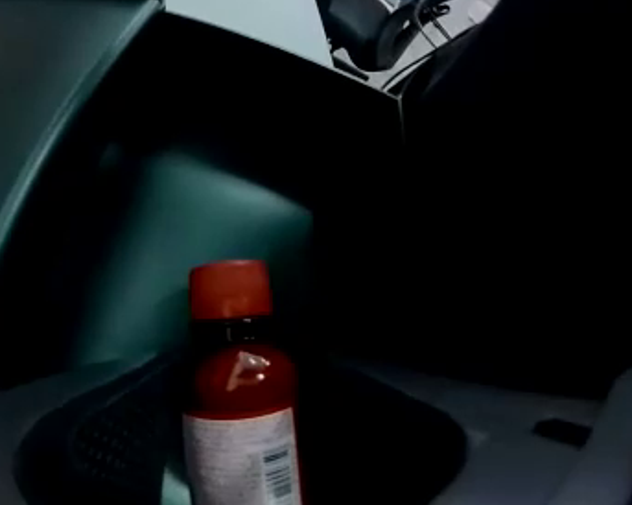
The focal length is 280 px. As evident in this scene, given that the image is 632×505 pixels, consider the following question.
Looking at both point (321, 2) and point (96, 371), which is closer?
point (96, 371)

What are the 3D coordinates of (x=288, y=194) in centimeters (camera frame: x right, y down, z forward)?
(-1.5, -3.3, 15.8)

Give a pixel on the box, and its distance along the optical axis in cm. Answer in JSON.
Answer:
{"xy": [212, 225], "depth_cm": 13.7}

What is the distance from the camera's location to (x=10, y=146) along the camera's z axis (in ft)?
0.145

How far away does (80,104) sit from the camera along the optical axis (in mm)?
57

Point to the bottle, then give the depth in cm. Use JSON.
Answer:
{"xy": [244, 432], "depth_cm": 7.4}

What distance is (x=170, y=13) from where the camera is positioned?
8.2 cm

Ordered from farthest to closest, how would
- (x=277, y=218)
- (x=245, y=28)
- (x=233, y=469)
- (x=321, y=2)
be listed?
(x=321, y=2) > (x=245, y=28) > (x=277, y=218) > (x=233, y=469)

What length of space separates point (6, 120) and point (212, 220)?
0.102m

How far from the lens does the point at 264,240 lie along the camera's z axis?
0.486 ft

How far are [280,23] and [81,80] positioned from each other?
207mm

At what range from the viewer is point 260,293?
0.286 feet

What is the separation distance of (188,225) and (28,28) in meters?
0.117

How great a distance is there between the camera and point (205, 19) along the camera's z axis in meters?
0.166

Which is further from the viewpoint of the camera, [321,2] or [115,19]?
[321,2]

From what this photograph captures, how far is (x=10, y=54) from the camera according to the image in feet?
0.143

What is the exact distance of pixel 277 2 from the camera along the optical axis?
20.4 centimetres

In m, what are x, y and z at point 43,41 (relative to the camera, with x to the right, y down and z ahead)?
(-0.093, -0.075, 0.050)

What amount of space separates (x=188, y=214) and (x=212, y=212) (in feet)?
0.042
